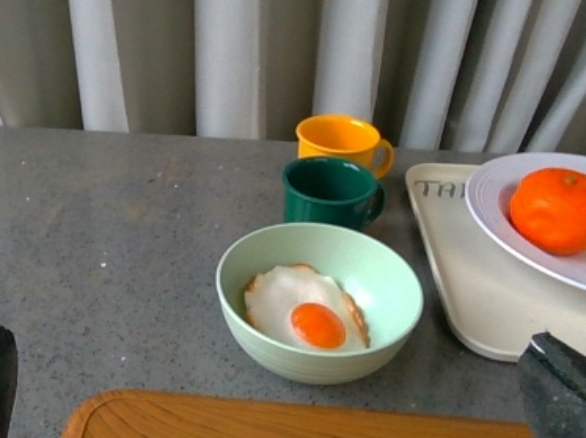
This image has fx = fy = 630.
In camera coordinates, the tray at <498, 302> has a depth of 47.1 cm.
For alignment with the tray at <498, 302>, the direction of travel is right.
